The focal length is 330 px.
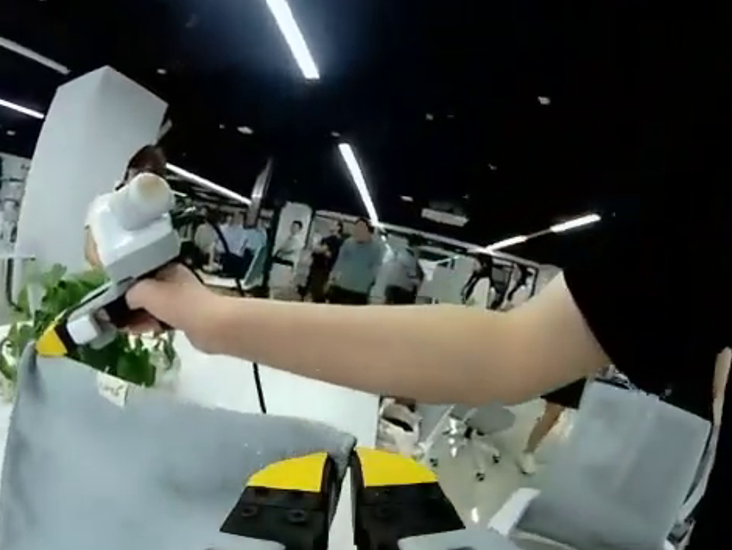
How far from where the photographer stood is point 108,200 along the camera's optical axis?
19.6 centimetres

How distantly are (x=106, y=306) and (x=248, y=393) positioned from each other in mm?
673

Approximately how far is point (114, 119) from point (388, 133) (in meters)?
2.835

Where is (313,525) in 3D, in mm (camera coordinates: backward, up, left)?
(-62, -60, 12)

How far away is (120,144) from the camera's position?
7.801ft

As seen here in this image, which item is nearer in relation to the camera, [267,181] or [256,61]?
[267,181]

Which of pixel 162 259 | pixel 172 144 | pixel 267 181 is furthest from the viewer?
pixel 172 144

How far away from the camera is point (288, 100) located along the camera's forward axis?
2946 millimetres

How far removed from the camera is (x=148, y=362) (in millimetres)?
490

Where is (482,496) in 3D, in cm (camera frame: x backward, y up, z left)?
(-154.8, -129.4, -71.0)

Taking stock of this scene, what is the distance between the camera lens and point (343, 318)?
0.239 m

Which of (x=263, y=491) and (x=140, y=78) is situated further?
(x=140, y=78)

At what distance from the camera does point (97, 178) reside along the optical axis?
2.190 metres

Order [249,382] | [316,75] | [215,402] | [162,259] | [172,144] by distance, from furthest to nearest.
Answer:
[172,144], [316,75], [249,382], [215,402], [162,259]

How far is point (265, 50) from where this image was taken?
7.239ft

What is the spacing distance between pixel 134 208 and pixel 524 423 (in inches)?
133.60

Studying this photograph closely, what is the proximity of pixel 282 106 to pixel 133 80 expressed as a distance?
1680mm

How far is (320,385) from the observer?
3.261 ft

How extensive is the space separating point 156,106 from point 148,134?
1.106ft

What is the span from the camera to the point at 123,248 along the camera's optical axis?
198 mm

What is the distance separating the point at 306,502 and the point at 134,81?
12.445 feet

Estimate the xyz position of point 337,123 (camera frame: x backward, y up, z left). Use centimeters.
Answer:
(-330.4, 164.2, 29.8)

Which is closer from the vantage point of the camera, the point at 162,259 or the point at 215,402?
the point at 162,259
